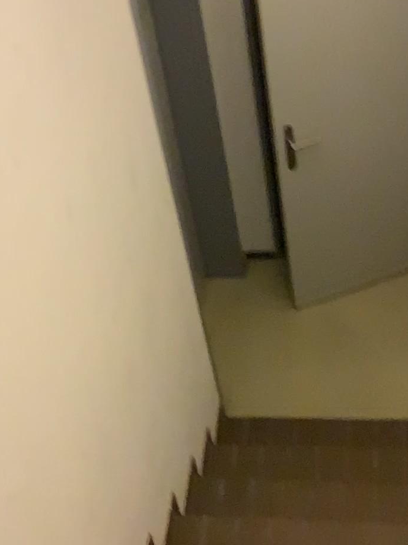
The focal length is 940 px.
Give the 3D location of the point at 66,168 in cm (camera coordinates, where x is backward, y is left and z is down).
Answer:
(-211, 31, -23)

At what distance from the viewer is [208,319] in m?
4.68

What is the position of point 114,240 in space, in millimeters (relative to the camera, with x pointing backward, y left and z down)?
(-2466, 234, -86)

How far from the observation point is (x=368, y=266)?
4.59m

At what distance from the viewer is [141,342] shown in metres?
2.68

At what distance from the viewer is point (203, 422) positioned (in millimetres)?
3433

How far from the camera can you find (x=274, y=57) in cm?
371

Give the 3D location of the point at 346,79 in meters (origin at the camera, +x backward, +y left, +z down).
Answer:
(-3.85, -0.57, -0.78)

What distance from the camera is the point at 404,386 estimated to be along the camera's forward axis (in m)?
4.28

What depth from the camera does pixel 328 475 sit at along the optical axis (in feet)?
11.6

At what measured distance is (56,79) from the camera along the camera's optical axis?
82.1 inches

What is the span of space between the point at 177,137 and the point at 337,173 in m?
0.72

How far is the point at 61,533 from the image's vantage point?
2.00 meters
